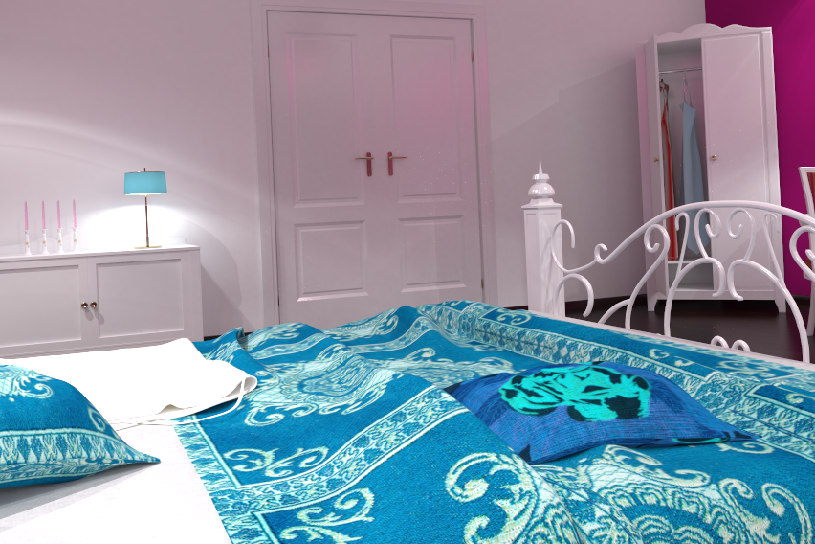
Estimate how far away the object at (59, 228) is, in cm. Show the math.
Edge pixels: (58, 200), (58, 253)
Actual size ≈ 28.2 cm
Size in the image = 253 - 200 = 53 px
Focal length ≈ 850 px
Distance = focal length · actual size / size in the image = 850 · 28.2 / 53 = 452.3 cm
